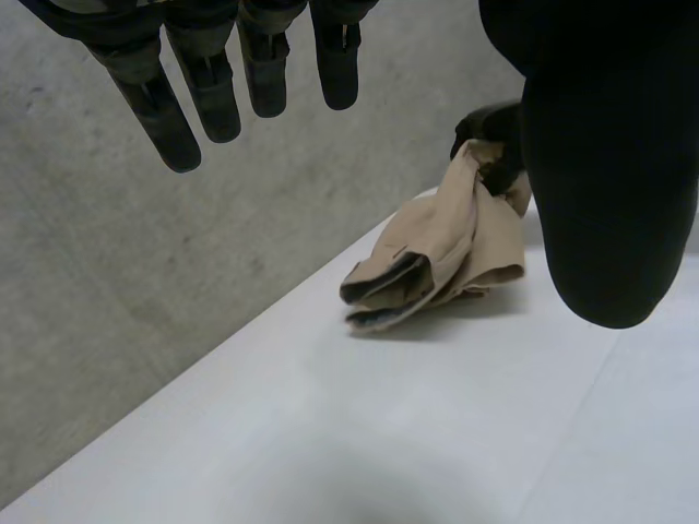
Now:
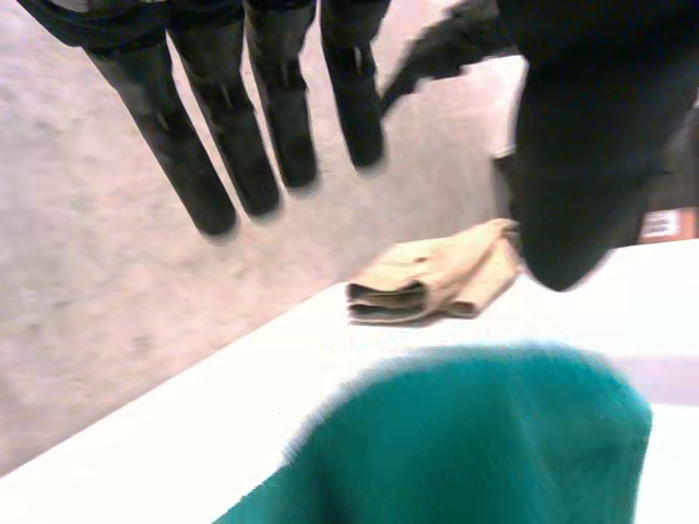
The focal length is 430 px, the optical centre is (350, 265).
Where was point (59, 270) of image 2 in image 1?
[180, 209]
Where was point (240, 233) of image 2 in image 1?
[325, 153]
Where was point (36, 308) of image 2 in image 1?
[169, 244]
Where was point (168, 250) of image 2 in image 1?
[264, 179]
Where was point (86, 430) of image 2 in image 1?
[227, 340]
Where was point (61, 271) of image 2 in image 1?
[181, 210]
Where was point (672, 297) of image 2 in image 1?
out of view
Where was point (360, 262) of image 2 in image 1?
[443, 167]
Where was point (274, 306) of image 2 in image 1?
[365, 220]
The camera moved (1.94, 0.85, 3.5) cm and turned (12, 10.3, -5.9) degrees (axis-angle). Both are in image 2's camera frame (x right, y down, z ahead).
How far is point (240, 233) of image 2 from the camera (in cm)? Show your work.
Same point in image 1: (325, 153)
Lens distortion: small
Without the rotation = (325, 153) rotated by (-12, -10.3, 5.9) degrees = (255, 238)
Disparity in x = 255 - 240 = 15 px
Pixels from centre = 255 - 350 = -95 px
Depth = (focal length × move right - pixels from centre × move ahead) / disparity = (430 × 1.94 - (-95) × 3.5) / 15 = (834.2 - (-332.5)) / 15 = 1166.7 / 15 = 77.8 cm
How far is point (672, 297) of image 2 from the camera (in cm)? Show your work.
Same point in image 1: out of view, so can't triangulate
Depth ≈ 41.6 cm
